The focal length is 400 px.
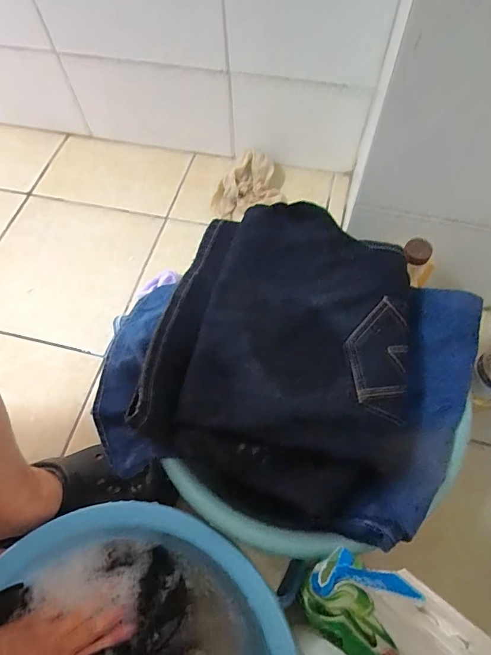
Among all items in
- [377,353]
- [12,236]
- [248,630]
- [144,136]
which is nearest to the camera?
[377,353]

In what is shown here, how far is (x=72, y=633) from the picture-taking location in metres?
0.44

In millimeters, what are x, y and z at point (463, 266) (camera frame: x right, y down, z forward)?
(337, -95, 617)

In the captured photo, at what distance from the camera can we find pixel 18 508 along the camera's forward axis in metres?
0.45

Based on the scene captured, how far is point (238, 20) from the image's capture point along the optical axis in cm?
75.0

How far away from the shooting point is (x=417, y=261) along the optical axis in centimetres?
53.2

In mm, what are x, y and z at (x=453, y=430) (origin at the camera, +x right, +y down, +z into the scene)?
(235, 116, 450)

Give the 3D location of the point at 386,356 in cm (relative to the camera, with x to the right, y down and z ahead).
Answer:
(15.1, 3.1, 42.6)

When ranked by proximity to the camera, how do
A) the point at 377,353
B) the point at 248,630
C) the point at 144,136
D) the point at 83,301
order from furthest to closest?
the point at 144,136, the point at 83,301, the point at 248,630, the point at 377,353

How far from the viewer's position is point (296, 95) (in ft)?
2.46

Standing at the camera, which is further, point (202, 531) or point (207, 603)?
point (207, 603)

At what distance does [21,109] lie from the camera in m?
1.06

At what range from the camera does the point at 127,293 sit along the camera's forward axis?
72.7cm

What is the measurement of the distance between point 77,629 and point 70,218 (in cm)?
74.0

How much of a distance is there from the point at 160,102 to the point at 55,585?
1.08 meters

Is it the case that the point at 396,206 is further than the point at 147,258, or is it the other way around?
the point at 147,258

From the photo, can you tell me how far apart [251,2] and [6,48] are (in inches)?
22.52

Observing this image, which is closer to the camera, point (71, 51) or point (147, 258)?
point (147, 258)

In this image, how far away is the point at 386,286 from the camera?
17.33 inches

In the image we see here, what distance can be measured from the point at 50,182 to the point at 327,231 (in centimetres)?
73.1

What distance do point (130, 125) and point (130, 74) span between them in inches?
13.23

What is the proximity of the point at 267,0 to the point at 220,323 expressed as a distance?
680mm

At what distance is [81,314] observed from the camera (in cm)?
71.9
